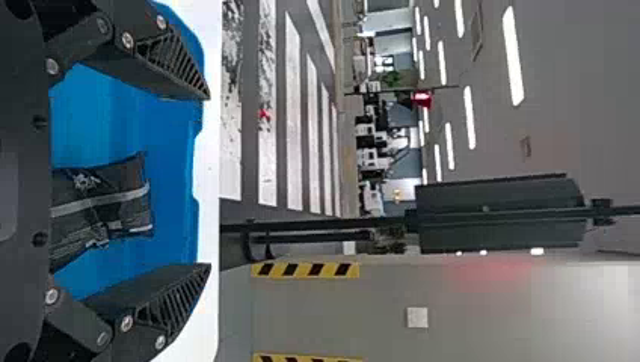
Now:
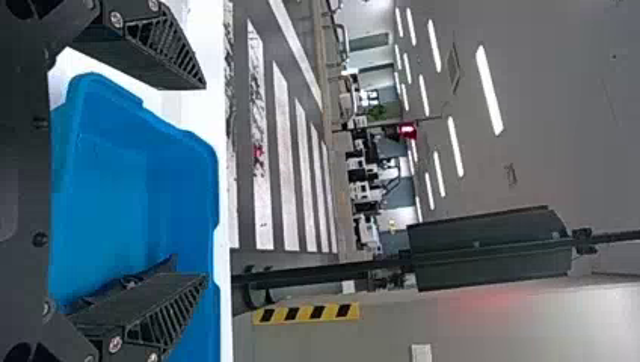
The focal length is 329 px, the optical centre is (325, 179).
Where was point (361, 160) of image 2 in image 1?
[371, 127]
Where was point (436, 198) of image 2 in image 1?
[445, 170]
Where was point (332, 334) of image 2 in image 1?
[329, 291]
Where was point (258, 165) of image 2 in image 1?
[265, 119]
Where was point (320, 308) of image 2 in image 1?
[319, 266]
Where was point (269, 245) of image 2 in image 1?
[272, 201]
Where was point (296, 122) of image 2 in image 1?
[307, 80]
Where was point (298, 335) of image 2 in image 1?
[295, 291]
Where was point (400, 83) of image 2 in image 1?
[418, 49]
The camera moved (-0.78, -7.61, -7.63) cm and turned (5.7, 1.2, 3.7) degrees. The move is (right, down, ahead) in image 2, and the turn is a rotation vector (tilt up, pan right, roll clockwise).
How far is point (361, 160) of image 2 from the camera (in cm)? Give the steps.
In image 1: (371, 127)
Lens distortion: small
Corrected for the turn = (371, 127) rotated by (-5.7, -1.2, -3.7) degrees = (361, 158)
Shift in y = 158 - 160 = -2 px, too small to triangulate
Depth ≈ 845.8 cm
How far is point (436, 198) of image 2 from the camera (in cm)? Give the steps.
In image 1: (445, 170)
Lens distortion: small
Corrected for the turn = (445, 170) rotated by (-5.7, -1.2, -3.7) degrees = (438, 195)
Shift in y = 195 - 198 = -3 px, too small to triangulate
Depth ≈ 802.8 cm
